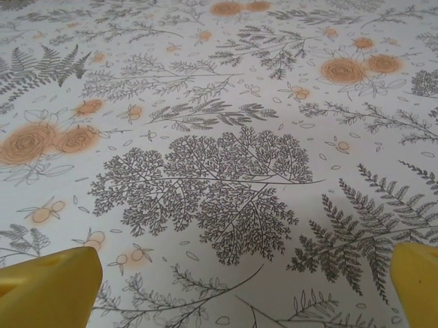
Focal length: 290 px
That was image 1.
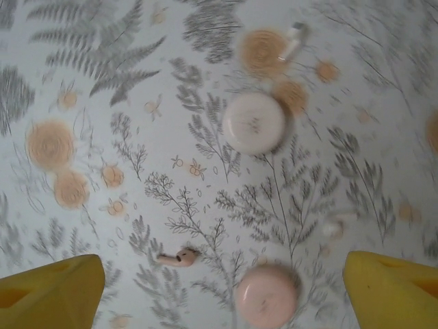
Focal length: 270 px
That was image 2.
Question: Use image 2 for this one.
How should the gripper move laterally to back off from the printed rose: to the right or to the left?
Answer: right

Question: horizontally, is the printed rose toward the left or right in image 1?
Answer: right

